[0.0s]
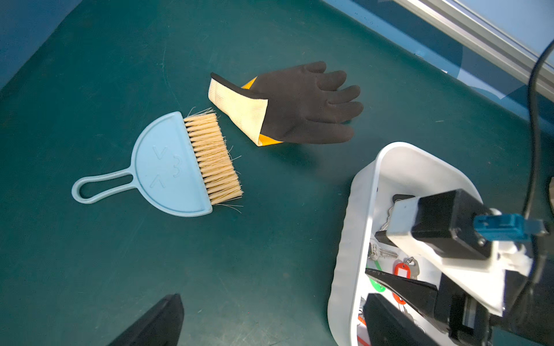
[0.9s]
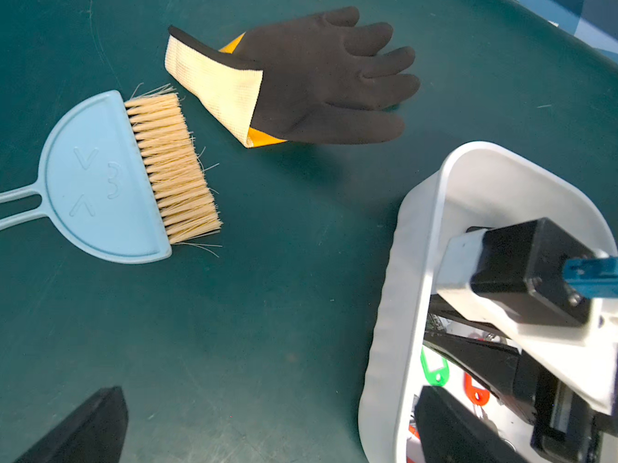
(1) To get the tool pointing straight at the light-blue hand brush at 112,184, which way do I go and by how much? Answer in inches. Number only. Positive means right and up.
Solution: (-4.2, +0.3)
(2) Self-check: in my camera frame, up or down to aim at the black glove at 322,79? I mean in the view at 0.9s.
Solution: up
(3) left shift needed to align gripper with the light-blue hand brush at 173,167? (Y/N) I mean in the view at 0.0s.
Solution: Y
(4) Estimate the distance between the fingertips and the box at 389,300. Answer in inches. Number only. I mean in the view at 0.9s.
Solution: 6.0
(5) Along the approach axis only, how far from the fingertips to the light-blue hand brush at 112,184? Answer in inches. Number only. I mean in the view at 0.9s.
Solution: 5.2
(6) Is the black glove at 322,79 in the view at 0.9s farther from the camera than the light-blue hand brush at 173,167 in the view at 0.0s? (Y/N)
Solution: Y
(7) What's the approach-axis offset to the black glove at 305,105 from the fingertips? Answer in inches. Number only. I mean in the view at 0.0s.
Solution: 8.4
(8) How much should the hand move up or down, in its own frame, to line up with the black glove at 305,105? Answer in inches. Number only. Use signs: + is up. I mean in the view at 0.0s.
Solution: +2.3
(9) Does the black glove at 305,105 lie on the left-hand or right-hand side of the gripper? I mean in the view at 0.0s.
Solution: right
